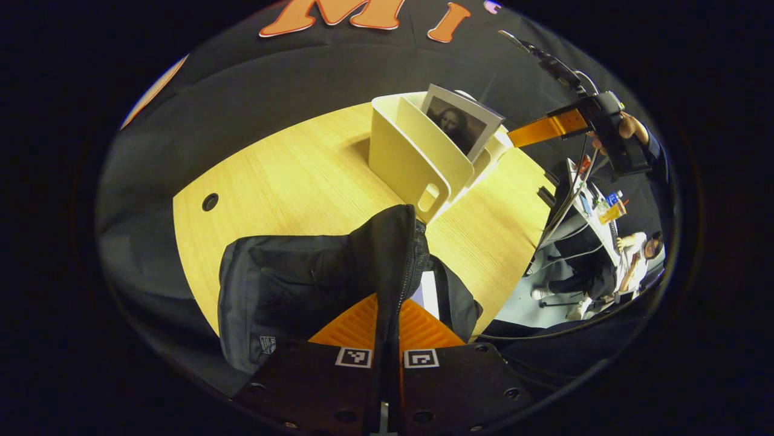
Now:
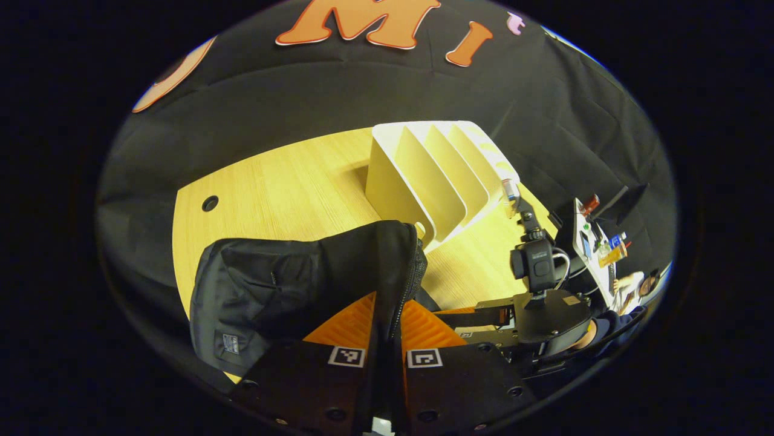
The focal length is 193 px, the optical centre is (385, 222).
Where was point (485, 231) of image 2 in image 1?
[490, 192]
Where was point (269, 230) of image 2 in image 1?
[279, 214]
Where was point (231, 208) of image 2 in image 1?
[233, 202]
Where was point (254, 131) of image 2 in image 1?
[244, 121]
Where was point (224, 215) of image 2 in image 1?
[228, 210]
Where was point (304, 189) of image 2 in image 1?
[306, 170]
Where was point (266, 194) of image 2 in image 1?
[268, 180]
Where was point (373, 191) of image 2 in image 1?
[377, 162]
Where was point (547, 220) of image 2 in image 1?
[544, 178]
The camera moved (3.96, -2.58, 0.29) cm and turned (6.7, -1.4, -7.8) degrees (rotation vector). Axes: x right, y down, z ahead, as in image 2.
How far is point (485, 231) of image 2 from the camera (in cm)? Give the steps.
Same point in image 1: (490, 192)
Lens distortion: too large to triangulate
Depth ≈ 49.0 cm
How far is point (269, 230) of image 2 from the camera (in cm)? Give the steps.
Same point in image 1: (279, 214)
Lens distortion: too large to triangulate
Depth ≈ 37.6 cm
